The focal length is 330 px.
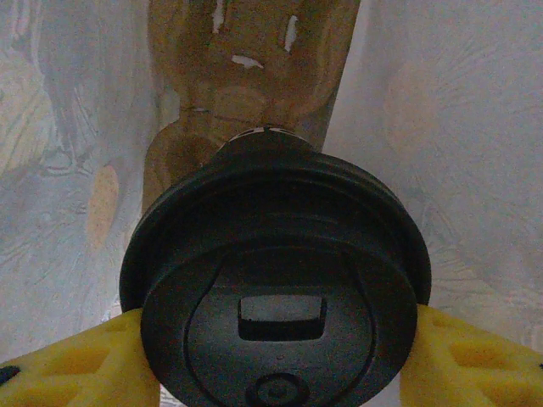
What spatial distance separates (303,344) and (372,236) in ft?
0.103

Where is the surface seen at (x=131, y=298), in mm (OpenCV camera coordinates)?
(-40, 27, 93)

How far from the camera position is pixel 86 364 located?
0.071 meters

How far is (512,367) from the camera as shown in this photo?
65 millimetres

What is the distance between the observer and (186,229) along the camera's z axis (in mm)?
80

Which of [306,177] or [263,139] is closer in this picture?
[306,177]

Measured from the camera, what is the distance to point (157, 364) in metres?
0.081

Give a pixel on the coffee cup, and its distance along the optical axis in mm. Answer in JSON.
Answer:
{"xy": [276, 280], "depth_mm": 72}

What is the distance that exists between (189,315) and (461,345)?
0.060m

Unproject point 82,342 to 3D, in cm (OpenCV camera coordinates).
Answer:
(-4.2, 3.1, 7.3)

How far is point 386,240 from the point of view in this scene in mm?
82

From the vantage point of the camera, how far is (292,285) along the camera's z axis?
0.073 metres

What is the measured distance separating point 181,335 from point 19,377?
0.031 metres

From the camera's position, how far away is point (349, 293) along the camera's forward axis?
75 millimetres

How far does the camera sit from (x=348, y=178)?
0.080 meters

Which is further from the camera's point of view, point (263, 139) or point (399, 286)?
point (263, 139)
